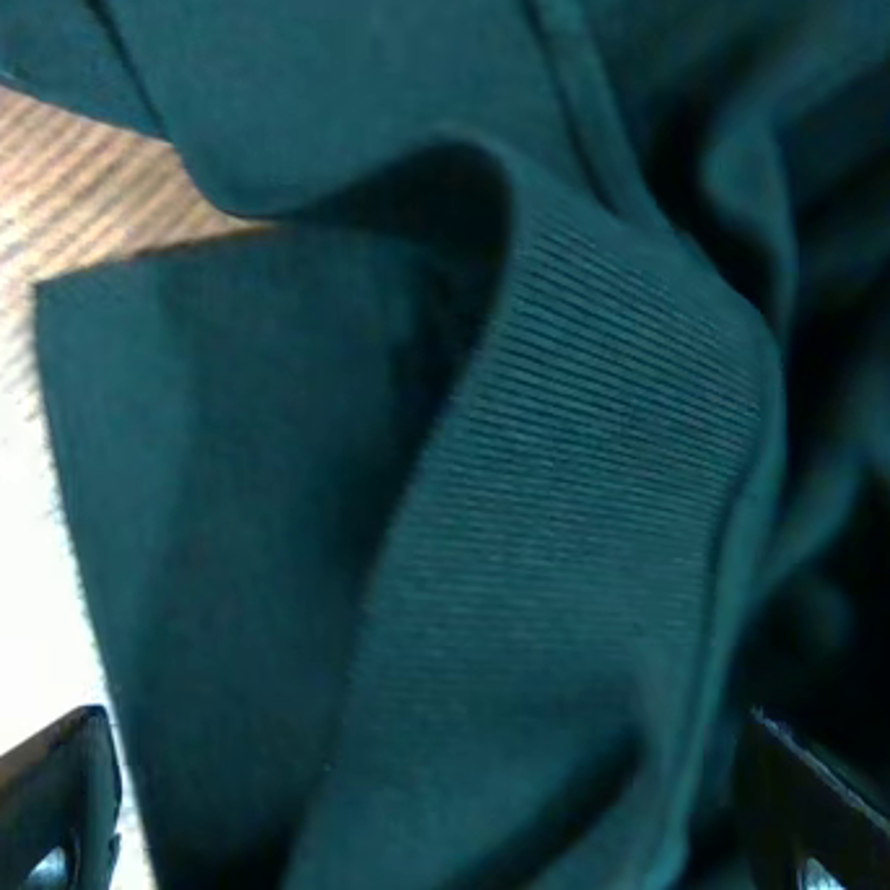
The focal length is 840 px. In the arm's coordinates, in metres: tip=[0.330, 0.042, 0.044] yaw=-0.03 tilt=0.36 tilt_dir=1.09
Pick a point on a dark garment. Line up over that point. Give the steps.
Dark garment: pixel (717, 395)
Going straight down, the gripper lands at: (431, 715)
Offset right in the picture ≈ 0.039 m
Offset up in the picture ≈ 0.039 m
Picture right, in the arm's axes = (cos(yaw), sin(yaw)) = (cos(-0.03), sin(-0.03)) = (1.000, -0.030)
Picture up, in the arm's axes = (-sin(yaw), cos(yaw)) = (0.030, 1.000)
Move = offset right · picture right + offset up · picture up = 0.039 · (1.000, -0.030) + 0.039 · (0.030, 1.000) = (0.040, 0.038) m
Target = tip + move = (0.330, 0.042) + (0.040, 0.038) = (0.370, 0.080) m
Length of the move = √(0.040² + 0.038²) = 0.055 m
Lined up to begin with (within 0.02 m)? 0.055 ≥ 0.02, so no
